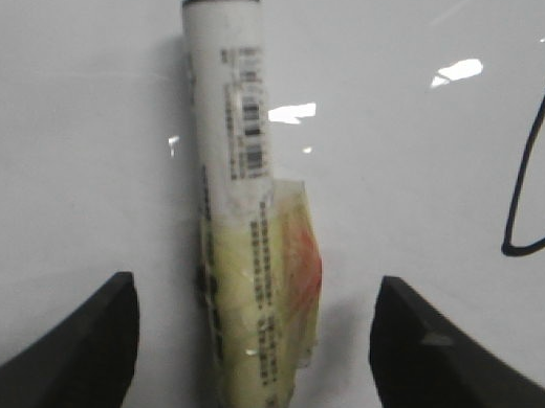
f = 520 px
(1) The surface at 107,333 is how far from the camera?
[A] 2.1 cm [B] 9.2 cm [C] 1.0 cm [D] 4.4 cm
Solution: B
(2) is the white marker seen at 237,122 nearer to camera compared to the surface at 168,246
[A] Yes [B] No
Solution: A
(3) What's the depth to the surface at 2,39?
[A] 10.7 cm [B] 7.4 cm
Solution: A
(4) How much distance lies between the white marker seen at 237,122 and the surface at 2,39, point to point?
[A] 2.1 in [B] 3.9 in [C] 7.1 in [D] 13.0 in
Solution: A
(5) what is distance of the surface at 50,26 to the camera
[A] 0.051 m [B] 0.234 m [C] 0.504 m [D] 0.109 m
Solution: D
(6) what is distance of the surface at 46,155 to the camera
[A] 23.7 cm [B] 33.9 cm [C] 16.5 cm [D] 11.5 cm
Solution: D
